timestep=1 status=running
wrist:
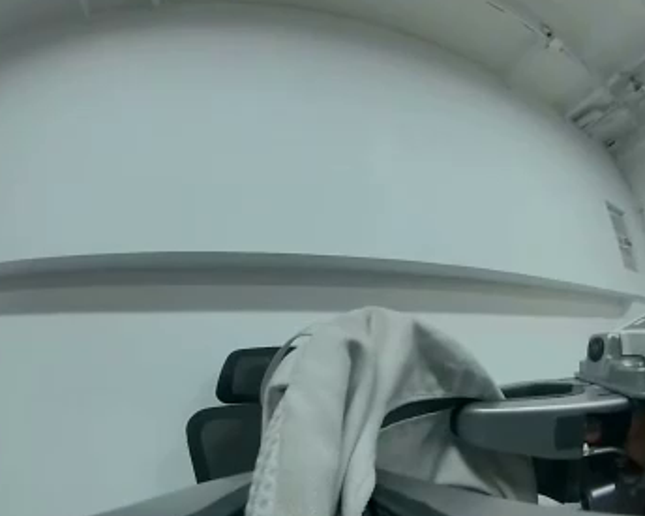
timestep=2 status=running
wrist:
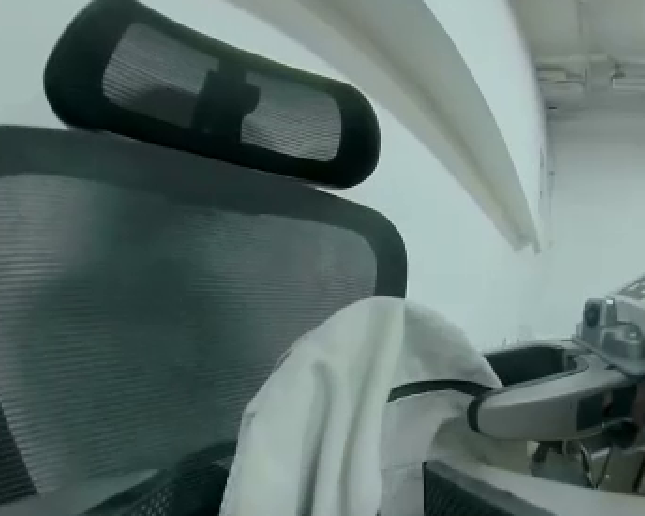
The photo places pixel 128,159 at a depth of 217 mm.
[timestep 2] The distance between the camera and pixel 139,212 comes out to 222 mm.
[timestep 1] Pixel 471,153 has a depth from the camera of 1349 mm.
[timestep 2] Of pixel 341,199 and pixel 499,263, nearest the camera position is pixel 341,199.
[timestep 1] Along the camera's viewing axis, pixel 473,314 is 1180 mm out.
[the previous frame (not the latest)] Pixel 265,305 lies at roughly 957 mm from the camera.
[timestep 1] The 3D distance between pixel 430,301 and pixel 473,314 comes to 240 mm.
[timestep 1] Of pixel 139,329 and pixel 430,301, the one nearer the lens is pixel 139,329.
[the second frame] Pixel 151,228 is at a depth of 228 mm.
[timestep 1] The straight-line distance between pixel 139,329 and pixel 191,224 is 391 mm.
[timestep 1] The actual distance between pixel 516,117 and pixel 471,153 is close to 778 mm.
